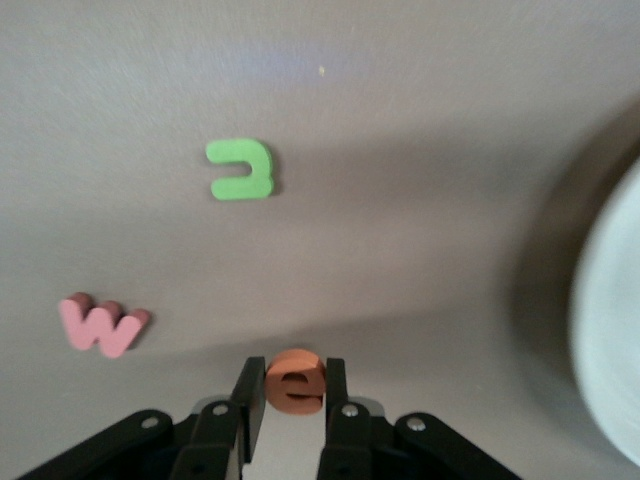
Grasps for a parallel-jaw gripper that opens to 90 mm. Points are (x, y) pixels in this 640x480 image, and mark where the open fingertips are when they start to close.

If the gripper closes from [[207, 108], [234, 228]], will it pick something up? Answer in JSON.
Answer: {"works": true}

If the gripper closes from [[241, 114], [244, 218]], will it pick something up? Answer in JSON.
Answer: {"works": true}

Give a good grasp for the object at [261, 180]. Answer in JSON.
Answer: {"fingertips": [[186, 169], [301, 166]]}

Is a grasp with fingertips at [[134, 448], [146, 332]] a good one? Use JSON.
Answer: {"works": false, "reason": "finger_hits_object"}

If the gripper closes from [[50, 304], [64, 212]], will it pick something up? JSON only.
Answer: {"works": false, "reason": "slips"}

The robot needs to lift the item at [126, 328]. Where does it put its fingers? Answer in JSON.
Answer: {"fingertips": [[99, 366], [112, 281]]}

